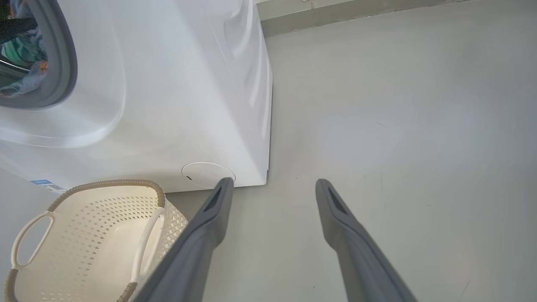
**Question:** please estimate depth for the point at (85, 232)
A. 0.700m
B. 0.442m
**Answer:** B

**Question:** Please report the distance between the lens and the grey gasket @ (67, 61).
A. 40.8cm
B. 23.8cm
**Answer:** B

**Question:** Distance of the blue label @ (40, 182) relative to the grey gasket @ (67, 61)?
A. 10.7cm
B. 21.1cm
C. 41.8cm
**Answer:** C

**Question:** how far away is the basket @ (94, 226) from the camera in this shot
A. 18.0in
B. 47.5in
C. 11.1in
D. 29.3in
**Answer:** A

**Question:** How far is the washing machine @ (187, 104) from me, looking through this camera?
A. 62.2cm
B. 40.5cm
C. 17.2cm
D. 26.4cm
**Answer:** D

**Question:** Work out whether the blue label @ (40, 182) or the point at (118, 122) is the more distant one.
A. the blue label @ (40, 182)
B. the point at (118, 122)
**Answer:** A

